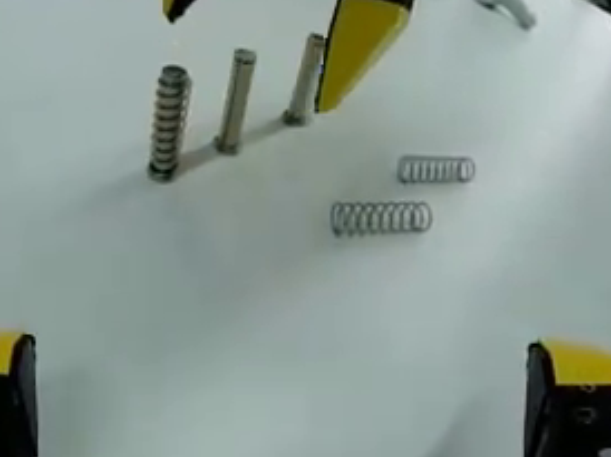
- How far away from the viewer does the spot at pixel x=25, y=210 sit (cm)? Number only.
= 18.8
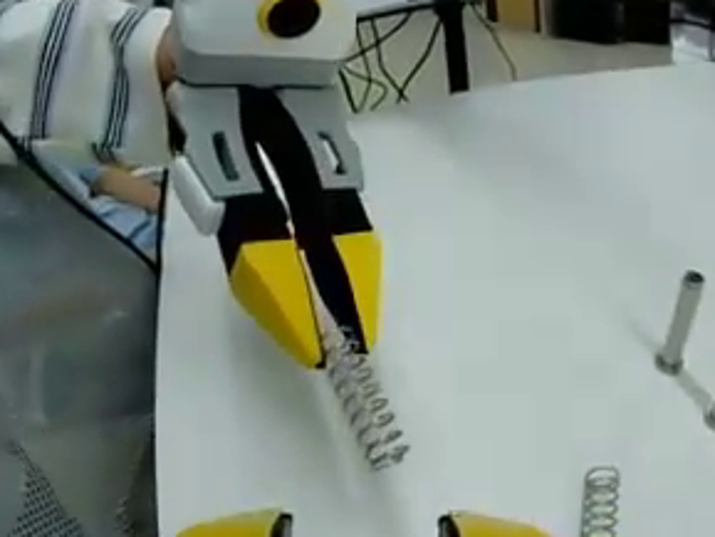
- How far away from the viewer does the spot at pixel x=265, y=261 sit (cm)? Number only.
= 18.4
